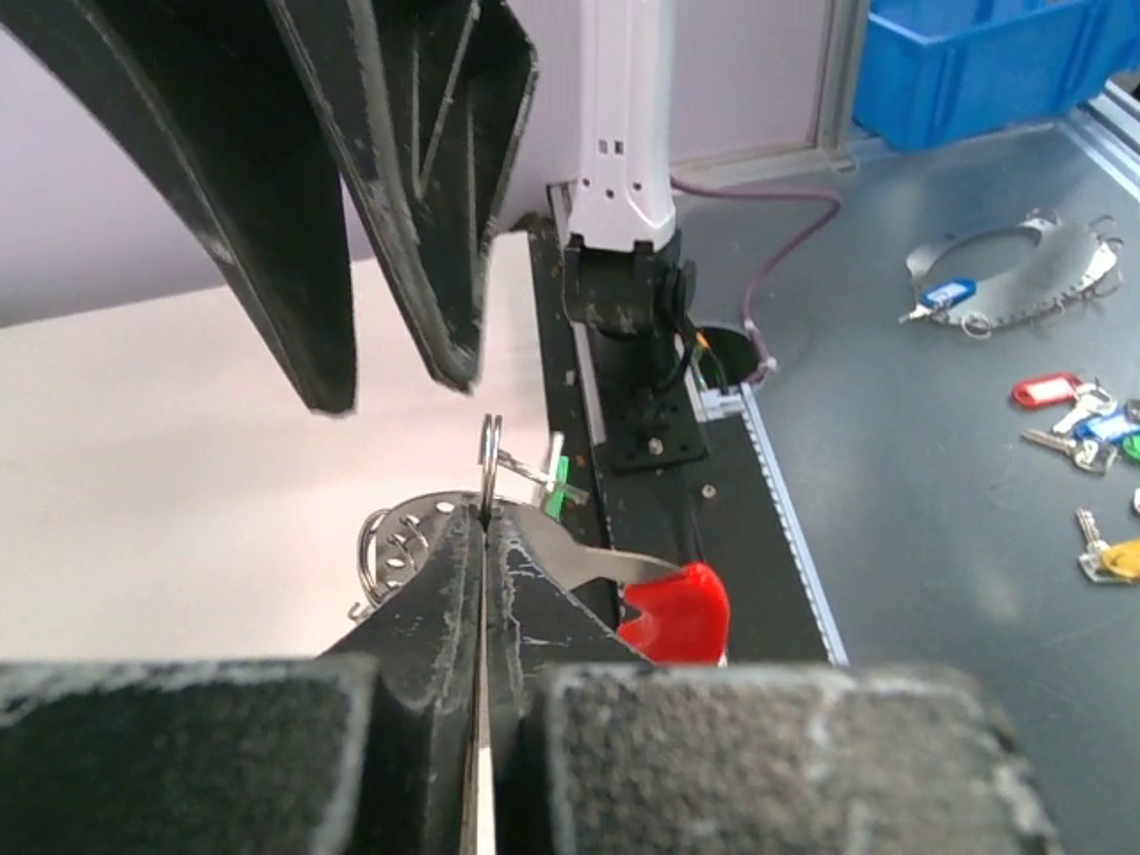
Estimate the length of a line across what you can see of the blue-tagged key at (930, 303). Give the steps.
True size ≈ 6.9 cm
Opposite edges: (897, 320), (972, 282)
Apparent size = sqrt((972 - 897)^2 + (320 - 282)^2) = 84 px
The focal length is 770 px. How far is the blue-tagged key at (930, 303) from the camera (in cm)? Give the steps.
Depth = focal length * true size / apparent size = 770 * 6.9 / 84 = 63.2 cm
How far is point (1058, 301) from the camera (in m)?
0.602
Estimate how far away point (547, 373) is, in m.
0.668
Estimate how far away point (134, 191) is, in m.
0.827
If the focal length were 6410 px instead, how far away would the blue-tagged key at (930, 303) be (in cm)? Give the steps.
Depth = focal length * true size / apparent size = 6410 * 6.9 / 84 = 526.5 cm
